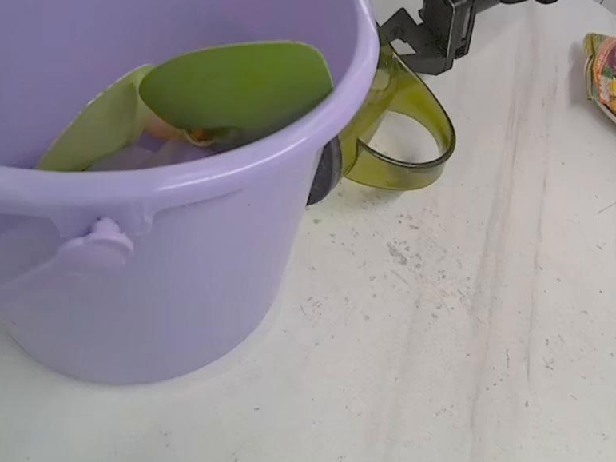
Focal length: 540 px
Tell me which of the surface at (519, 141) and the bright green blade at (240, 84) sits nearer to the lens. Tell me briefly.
Closer: the bright green blade at (240, 84)
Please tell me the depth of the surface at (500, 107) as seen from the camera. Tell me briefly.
I'd say 50.2 centimeters.
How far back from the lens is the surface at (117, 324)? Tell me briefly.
About 23.9 centimeters from the camera.
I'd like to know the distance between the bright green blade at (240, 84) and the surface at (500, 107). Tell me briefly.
My estimate is 34.1 centimeters.
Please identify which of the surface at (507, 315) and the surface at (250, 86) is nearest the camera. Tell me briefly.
The surface at (250, 86) is in front.
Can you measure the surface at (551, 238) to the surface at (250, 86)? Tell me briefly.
approx 28.9 centimeters
